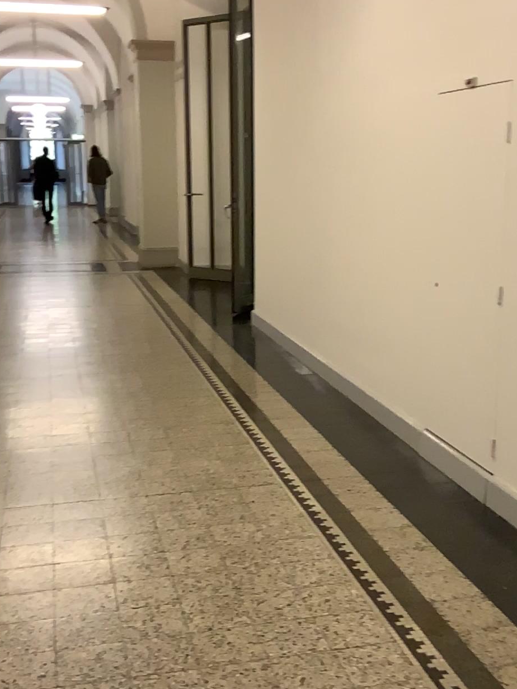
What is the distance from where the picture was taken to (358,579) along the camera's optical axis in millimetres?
3120

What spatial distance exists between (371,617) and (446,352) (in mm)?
1644

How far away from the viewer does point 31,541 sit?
343 centimetres

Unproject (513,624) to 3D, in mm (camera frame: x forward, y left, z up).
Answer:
(2777, -799, -879)

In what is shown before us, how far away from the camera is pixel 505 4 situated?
3449mm

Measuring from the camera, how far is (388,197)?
4801mm

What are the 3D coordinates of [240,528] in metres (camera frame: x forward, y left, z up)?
(3.56, 0.07, -0.73)

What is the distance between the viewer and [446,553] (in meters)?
3.30

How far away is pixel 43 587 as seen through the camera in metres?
3.07

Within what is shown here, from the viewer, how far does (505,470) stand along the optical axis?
3.68 meters

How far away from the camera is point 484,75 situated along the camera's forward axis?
3636 millimetres

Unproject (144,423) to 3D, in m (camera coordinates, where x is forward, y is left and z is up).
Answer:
(4.92, 0.62, -0.44)

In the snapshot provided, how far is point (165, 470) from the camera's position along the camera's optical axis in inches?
166
